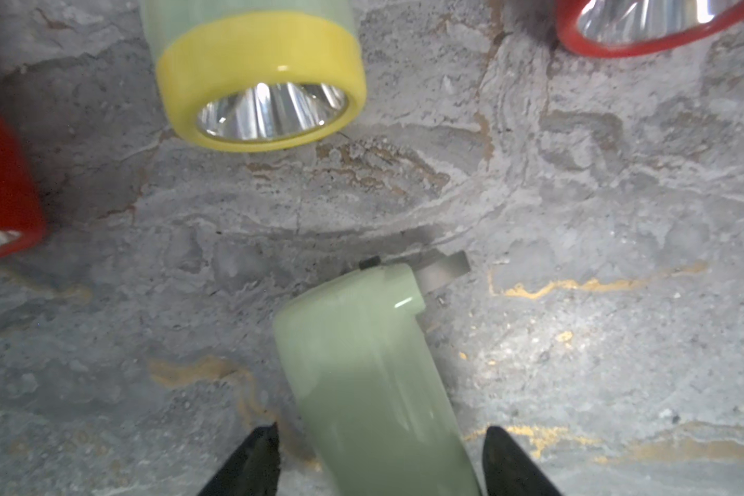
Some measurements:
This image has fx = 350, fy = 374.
Operator: How deep is the red flashlight at 635,4 relative to the fingertips, in the gripper's pointing direction (centimetres)? Round it.
Robot: 4
Operator: If I want the fingers aimed exactly at the red flashlight at 635,4, how do I shift them without going forward (centimetres)? Round it.
Robot: 6 right and 10 up
